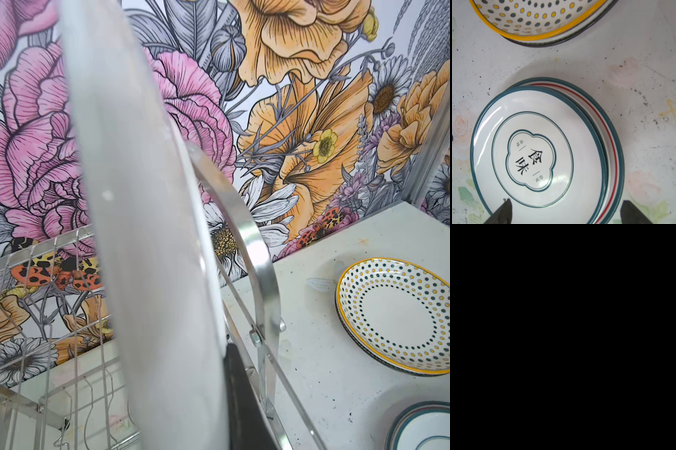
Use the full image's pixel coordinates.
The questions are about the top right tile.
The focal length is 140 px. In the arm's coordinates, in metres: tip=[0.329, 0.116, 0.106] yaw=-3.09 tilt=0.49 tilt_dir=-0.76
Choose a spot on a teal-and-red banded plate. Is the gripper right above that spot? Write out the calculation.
Teal-and-red banded plate: pixel (612, 144)
Going straight down, the gripper lands at: (584, 173)
Gap right in the picture ≈ 0.028 m
Gap up in the picture ≈ 0.031 m
Picture right, in the arm's axes = (cos(yaw), sin(yaw)) = (cos(-3.09), sin(-3.09)) = (-0.999, -0.052)
Picture up, in the arm's axes = (-sin(yaw), cos(yaw)) = (0.052, -0.999)
Move = gap right × picture right + gap up × picture up = 0.028 × (-0.999, -0.052) + 0.031 × (0.052, -0.999) = (-0.026, -0.032) m
Goal = tip + move = (0.329, 0.116) + (-0.026, -0.032) = (0.303, 0.084) m
Length of the move = √((-0.026)² + (-0.032)²) = 0.041 m
Lined up (within 0.02 m)? 0.041 ≥ 0.02, so no
